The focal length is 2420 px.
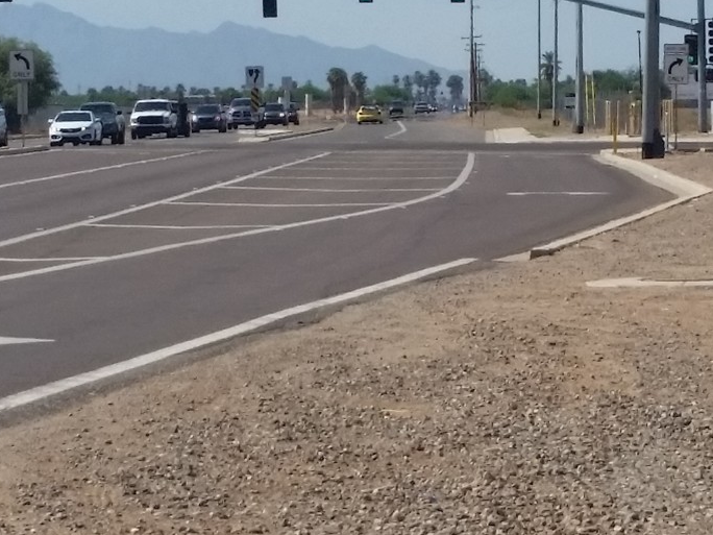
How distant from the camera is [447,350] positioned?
15.5 meters

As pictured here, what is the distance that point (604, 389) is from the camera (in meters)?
13.2

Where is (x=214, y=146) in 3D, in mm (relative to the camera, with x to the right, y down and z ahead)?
(-4571, -3912, 79081)

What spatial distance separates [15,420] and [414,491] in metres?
3.38

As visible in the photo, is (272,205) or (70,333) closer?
(70,333)

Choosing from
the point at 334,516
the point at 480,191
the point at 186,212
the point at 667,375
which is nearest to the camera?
the point at 334,516

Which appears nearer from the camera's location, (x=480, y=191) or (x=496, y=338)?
(x=496, y=338)

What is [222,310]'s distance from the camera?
1939 centimetres

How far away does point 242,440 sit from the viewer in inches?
452

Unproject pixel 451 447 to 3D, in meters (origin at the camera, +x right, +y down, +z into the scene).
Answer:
(0.44, 0.83, 11.16)

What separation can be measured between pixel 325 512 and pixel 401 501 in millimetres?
365

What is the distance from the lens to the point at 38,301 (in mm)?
20342

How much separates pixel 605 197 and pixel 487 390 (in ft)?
88.6

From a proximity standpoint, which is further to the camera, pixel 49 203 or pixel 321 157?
pixel 321 157

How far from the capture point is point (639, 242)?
87.7ft

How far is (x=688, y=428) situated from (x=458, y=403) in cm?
162

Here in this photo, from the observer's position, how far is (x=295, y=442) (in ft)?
37.4

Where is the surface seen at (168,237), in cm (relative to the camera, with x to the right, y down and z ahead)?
(-227, -37, 2977)

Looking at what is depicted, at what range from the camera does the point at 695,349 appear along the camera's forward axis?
50.2ft

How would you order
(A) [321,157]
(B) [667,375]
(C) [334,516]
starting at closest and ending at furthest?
1. (C) [334,516]
2. (B) [667,375]
3. (A) [321,157]

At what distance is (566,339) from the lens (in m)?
16.1

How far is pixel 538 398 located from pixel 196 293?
28.1ft

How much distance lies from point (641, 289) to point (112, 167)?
36.3m
